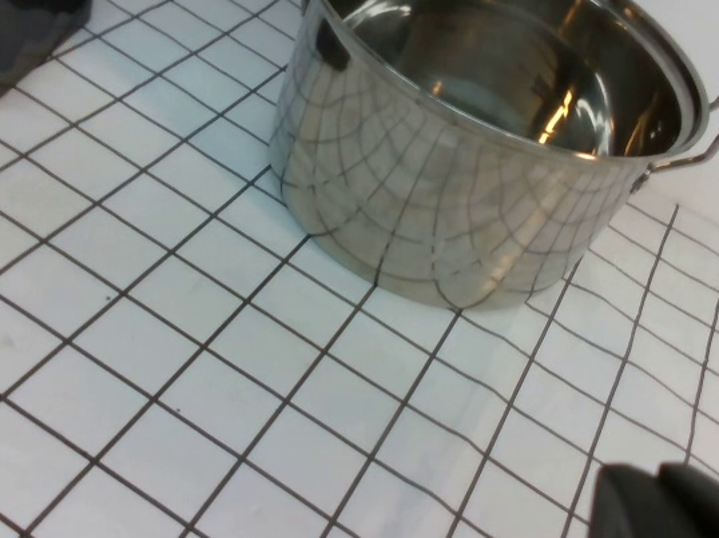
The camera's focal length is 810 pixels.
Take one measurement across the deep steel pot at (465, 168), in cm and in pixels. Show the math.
True size ~ 23.3 cm
Opposite edges: (270, 139), (698, 139)
Size in the image = 698 - 270 = 428 px
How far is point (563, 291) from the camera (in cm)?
51.3
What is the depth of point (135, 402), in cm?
37.0
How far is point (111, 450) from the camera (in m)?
0.352
